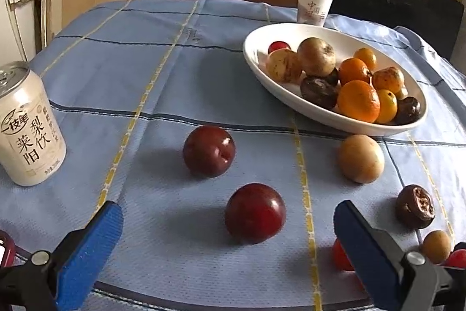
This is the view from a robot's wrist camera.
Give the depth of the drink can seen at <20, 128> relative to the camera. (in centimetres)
Depth: 13.9 centimetres.
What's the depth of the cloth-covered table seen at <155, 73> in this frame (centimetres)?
30.8 centimetres or so.
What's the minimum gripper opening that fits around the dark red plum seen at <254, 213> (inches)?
Around 1.6 inches, I'd say.
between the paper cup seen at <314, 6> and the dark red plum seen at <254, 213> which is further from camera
My answer is the paper cup.
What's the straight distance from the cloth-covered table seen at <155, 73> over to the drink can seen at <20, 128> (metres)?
I'd say 0.191 metres.
